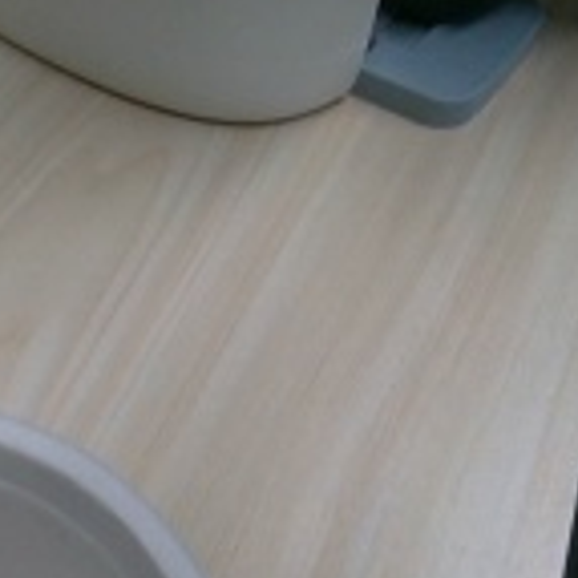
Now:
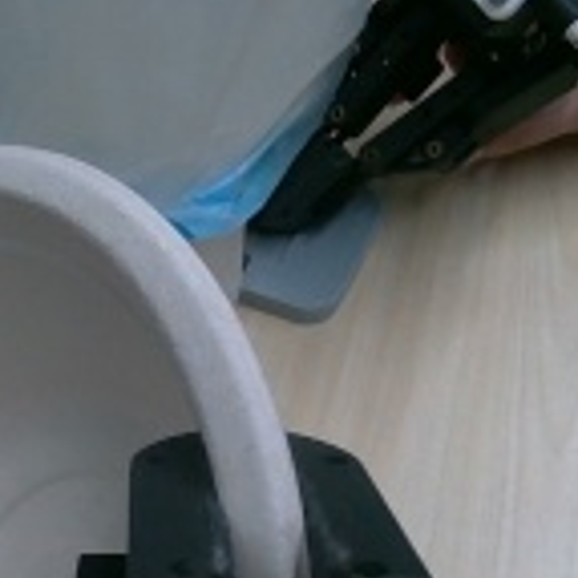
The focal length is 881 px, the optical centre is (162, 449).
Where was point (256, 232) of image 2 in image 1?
[390, 13]
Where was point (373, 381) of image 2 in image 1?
[509, 197]
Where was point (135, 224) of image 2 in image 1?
moved
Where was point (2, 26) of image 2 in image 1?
out of view
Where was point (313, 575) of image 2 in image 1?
on the gripper
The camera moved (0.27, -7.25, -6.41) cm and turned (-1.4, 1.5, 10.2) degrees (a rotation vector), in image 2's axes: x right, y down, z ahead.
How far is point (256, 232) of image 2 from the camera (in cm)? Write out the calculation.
In image 1: (390, 13)
Lens distortion: small
Without the rotation = (390, 13) rotated by (1.4, -1.5, -10.2) degrees = (285, -44)
Parallax in y = -44 - 232 = -276 px
Pixels from centre = -44 - 449 = -493 px
Depth = (focal length * move down - pixels from centre * move ahead) / parallax = (881 * (-7.25) - (-493) * (-6.41)) / (-276) = (-6387.25 - 3160.13) / (-276) = -9547.38 / (-276) = 34.6 cm
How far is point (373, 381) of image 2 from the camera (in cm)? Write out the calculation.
In image 1: (509, 197)
Lens distortion: small
Without the rotation = (509, 197) rotated by (1.4, -1.5, -10.2) degrees = (434, 121)
Parallax in y = 121 - 381 = -260 px
Pixels from centre = 121 - 449 = -328 px
Depth = (focal length * move down - pixels from centre * move ahead) / parallax = (881 * (-7.25) - (-328) * (-6.41)) / (-260) = (-6387.25 - 2102.48) / (-260) = -8489.73 / (-260) = 32.7 cm
